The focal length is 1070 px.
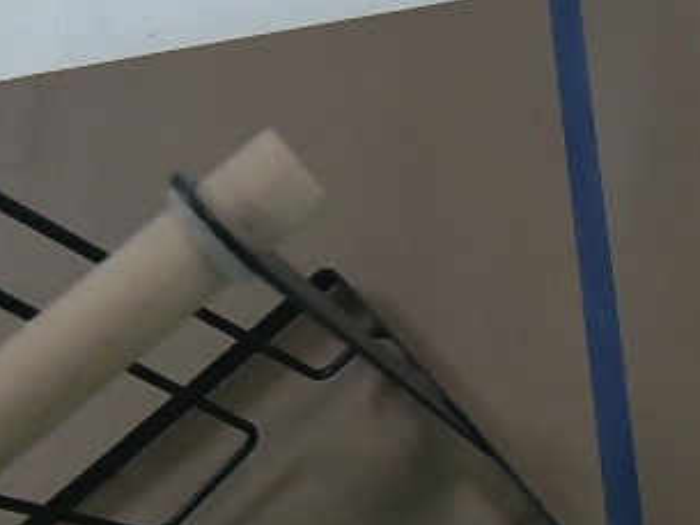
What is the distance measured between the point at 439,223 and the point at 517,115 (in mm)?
43

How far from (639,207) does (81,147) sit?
192 mm

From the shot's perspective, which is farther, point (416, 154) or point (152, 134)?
point (152, 134)

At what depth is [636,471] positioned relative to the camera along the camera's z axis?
292 mm

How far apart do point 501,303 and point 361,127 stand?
0.255 ft

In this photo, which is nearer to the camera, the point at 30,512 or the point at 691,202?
the point at 691,202

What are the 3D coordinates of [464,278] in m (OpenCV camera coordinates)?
(0.035, 0.005, 0.325)

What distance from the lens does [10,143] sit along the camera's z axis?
39.1 cm

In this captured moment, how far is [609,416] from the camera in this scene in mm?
299

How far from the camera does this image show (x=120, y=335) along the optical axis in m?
0.151

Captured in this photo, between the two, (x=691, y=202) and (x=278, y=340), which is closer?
(x=691, y=202)

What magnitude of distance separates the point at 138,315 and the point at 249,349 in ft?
0.613

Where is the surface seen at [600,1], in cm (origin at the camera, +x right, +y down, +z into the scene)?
(8.0, -8.4, 34.2)

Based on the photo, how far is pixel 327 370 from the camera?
1.069ft

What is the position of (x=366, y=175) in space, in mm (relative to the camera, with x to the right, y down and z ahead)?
(5, -28, 346)

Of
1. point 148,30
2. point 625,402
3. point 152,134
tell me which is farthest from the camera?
point 148,30

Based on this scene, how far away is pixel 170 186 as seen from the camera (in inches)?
14.41

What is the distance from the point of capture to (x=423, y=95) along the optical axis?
350 millimetres

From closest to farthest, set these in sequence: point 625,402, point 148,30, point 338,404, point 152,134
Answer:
point 625,402 < point 338,404 < point 152,134 < point 148,30

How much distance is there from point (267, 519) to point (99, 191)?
0.130 metres

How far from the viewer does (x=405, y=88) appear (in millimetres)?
353

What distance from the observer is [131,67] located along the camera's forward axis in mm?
386

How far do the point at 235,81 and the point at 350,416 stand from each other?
0.413 ft
